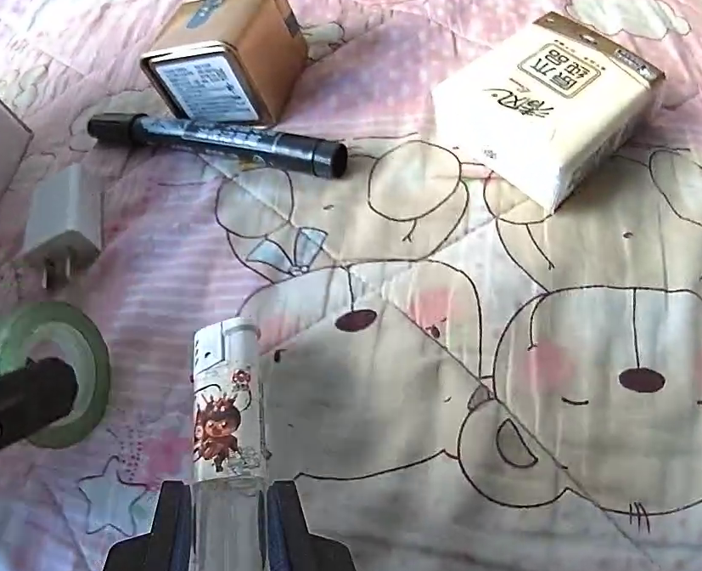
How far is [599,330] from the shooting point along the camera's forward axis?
14.1 cm

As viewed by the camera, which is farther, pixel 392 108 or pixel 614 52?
pixel 392 108

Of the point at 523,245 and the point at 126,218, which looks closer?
the point at 523,245

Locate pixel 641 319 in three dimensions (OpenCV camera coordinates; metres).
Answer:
(0.088, 0.006, 0.140)

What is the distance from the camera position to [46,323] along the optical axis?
5.51 inches

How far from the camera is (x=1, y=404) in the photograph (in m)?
0.104

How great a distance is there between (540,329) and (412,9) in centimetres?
17.1

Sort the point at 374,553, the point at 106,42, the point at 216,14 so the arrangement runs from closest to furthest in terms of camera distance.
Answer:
1. the point at 374,553
2. the point at 216,14
3. the point at 106,42

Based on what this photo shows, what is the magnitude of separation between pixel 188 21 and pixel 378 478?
182mm

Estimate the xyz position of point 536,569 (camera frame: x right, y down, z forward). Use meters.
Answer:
(0.051, 0.067, 0.113)

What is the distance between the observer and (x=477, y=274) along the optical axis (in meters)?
0.156

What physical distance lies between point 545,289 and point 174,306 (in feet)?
0.398

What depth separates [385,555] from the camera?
0.121 meters

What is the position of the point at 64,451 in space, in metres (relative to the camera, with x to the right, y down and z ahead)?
(-0.096, 0.056, 0.152)

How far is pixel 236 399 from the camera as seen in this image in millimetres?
126

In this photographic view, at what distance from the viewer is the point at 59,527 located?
13.8 centimetres

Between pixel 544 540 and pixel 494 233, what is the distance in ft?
0.300

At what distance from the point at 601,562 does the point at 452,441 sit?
0.053 m

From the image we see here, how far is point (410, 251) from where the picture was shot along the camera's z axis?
0.544 ft

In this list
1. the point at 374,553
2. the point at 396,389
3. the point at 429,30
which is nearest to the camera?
the point at 374,553

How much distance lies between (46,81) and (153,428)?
0.268 meters

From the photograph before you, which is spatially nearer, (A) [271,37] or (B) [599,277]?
(B) [599,277]

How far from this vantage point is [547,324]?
145 mm
